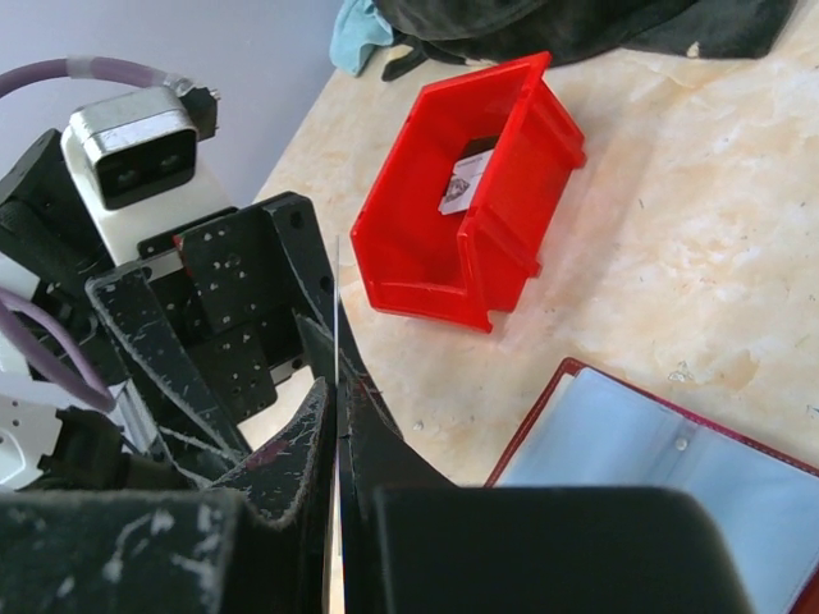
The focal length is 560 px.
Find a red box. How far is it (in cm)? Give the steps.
Pixel: (497, 101)
Edge pixels: (413, 315), (541, 54)
Span in pixels = sqrt((541 - 413)^2 + (315 - 54)^2) = 291 px
Real span ≈ 19.2 cm
Distance from the camera = focal length * real span / span in pixels = 560 * 19.2 / 291 = 36.9 cm
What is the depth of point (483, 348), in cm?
38.4
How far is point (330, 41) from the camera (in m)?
0.841
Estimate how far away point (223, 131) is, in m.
0.813
